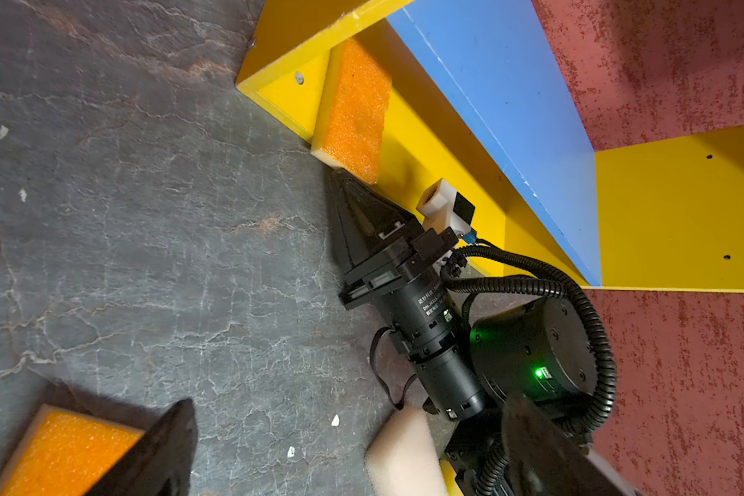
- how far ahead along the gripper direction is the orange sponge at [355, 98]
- 27.4 centimetres
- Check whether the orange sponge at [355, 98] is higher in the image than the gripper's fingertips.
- Yes
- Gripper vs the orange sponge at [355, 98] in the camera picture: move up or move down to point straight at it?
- Up
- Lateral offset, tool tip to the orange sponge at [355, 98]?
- Right 0.9 centimetres
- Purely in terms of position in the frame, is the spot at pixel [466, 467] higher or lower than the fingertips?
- Lower
